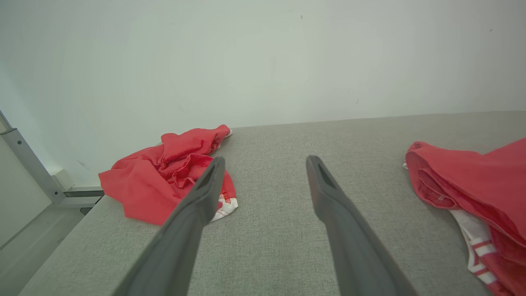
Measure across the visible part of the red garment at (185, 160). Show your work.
Actual size ≈ 23.7 cm
Edges: (123, 204), (229, 130)
Size in pixels = √((229 − 123)² + (204 − 130)²) = 129 px
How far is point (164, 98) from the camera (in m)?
0.651
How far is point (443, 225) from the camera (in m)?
0.221
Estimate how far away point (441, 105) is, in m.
0.645
